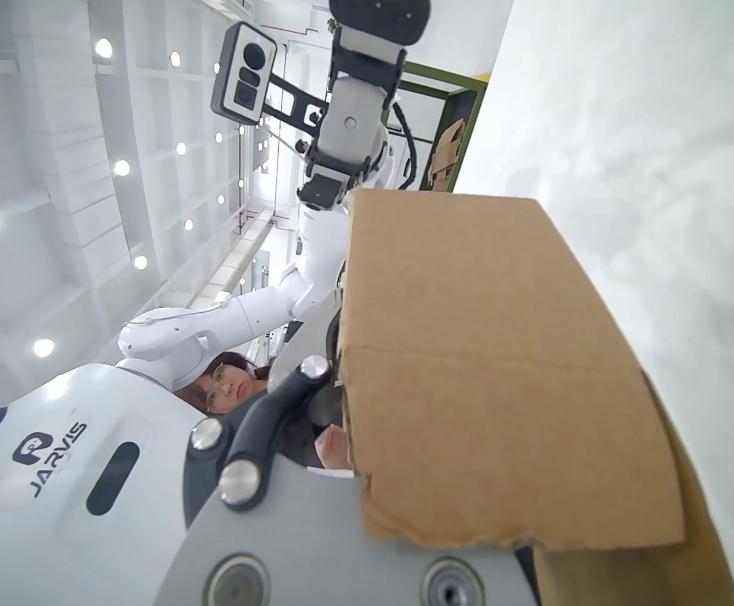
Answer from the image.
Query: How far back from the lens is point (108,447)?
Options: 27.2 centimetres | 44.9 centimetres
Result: 27.2 centimetres
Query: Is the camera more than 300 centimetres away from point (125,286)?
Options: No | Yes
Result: Yes
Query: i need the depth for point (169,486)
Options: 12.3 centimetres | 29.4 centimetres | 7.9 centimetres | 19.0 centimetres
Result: 29.4 centimetres
